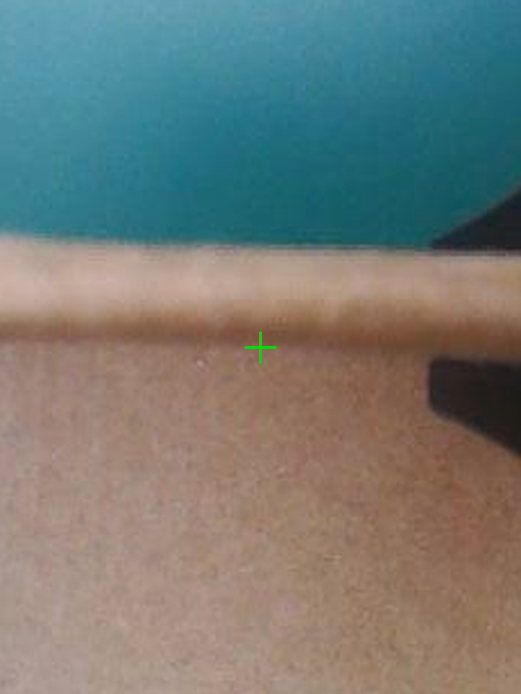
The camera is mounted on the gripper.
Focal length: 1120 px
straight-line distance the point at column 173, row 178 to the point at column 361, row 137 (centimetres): 5.4
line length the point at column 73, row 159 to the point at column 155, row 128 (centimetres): 2.6
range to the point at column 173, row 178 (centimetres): 31.6
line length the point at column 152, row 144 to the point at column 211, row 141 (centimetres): 1.7
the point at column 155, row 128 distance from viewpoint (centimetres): 31.3
